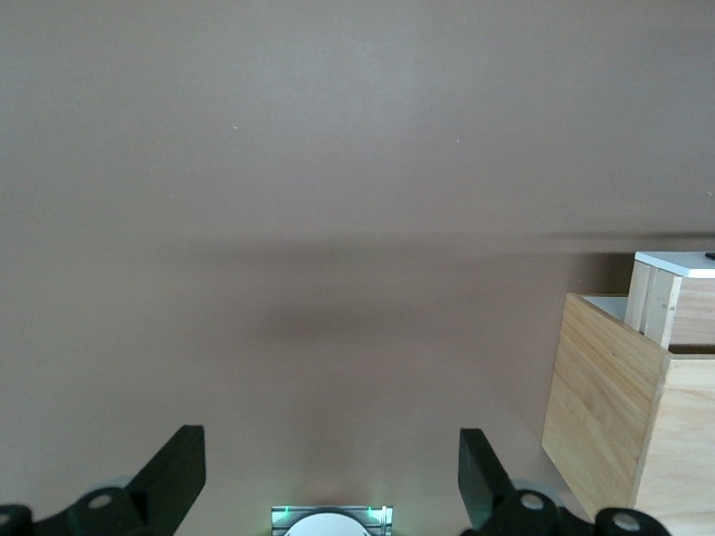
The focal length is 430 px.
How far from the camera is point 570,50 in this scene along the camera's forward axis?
52.2 cm

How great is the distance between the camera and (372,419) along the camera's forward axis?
2.159 ft

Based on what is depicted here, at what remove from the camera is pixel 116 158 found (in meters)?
0.532

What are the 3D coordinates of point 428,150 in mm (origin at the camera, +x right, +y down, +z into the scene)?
(85, -156, 548)

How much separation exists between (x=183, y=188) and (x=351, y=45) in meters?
0.270

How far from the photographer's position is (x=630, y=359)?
0.471 m

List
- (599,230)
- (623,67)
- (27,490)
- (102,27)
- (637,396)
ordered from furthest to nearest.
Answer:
(27,490)
(599,230)
(623,67)
(102,27)
(637,396)

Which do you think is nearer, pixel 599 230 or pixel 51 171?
pixel 51 171

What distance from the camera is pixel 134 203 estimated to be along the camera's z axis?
1.801 ft

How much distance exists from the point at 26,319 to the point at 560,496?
33.81 inches

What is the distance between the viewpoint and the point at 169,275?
0.578 m

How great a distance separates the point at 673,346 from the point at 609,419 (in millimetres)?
120

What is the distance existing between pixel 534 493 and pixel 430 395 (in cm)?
56.4

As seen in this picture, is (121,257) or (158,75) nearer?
(158,75)

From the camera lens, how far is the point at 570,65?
52.7 centimetres

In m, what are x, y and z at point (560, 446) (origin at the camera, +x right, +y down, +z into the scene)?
(0.287, 0.250, 0.619)

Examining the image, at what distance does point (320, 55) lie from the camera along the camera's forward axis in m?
0.510

